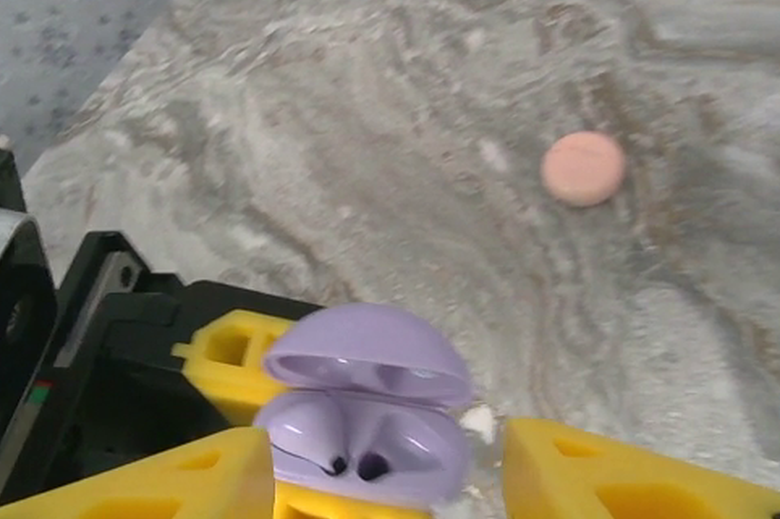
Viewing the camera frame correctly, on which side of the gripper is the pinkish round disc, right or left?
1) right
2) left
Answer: 1)
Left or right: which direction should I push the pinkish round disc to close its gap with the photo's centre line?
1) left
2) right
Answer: 1)
